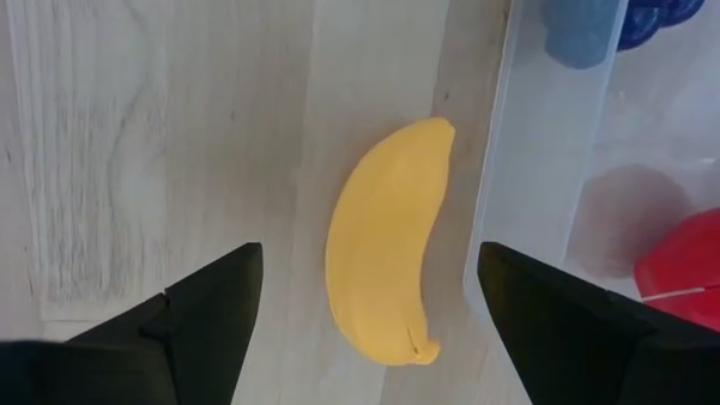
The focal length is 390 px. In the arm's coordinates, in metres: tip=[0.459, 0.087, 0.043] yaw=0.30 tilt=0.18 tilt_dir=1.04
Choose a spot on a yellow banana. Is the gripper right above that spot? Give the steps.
Yellow banana: pixel (393, 192)
Where the gripper would land: (364, 243)
Offset right in the picture ≈ 0.009 m
Offset up in the picture ≈ 0.016 m
Picture right, in the arm's axes = (cos(yaw), sin(yaw)) = (cos(0.30), sin(0.30)) = (0.955, 0.296)
Picture up, in the arm's axes = (-sin(yaw), cos(yaw)) = (-0.296, 0.955)
Move = offset right × picture right + offset up × picture up = 0.009 × (0.955, 0.296) + 0.016 × (-0.296, 0.955) = (0.004, 0.018) m
Target = tip + move = (0.459, 0.087) + (0.004, 0.018) = (0.463, 0.105) m
Length of the move = √(0.004² + 0.018²) = 0.018 m
Lined up (within 0.02 m)? 0.018 < 0.02, so yes
